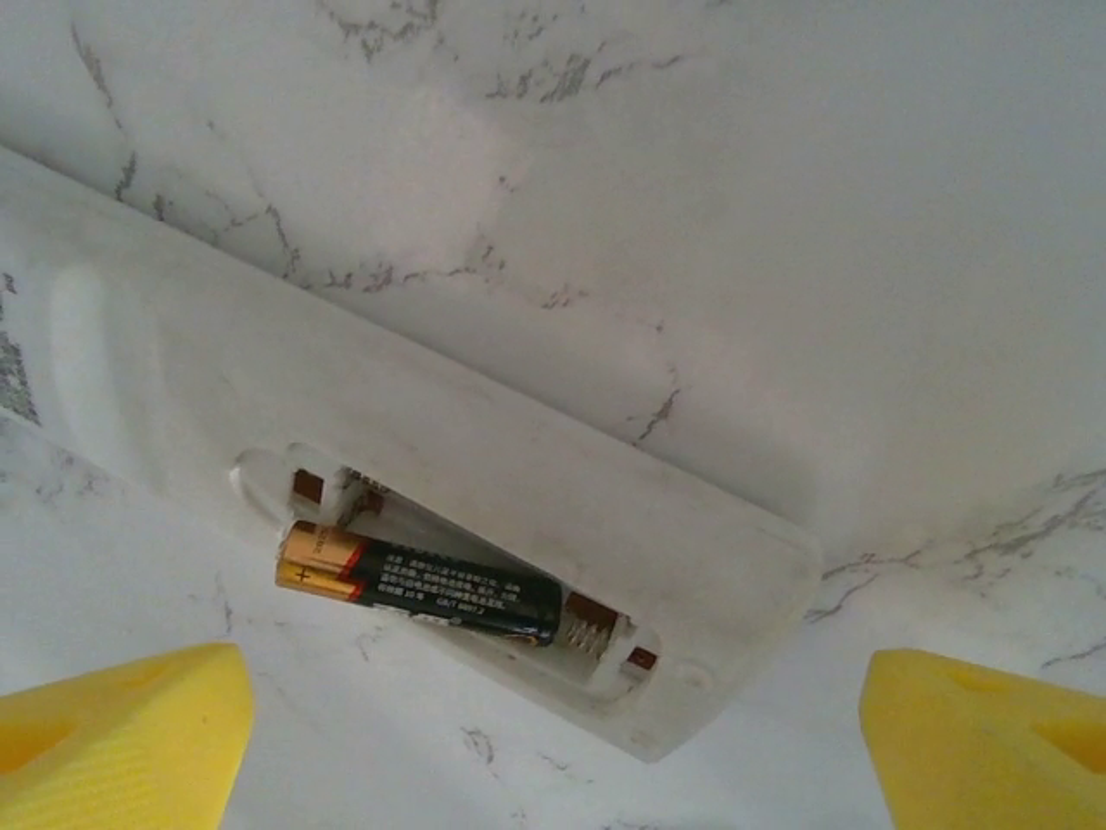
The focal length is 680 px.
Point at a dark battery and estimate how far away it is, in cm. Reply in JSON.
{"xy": [363, 569], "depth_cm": 10.0}
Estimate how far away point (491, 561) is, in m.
0.110
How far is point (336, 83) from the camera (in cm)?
8.9
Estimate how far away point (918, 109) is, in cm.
7.1
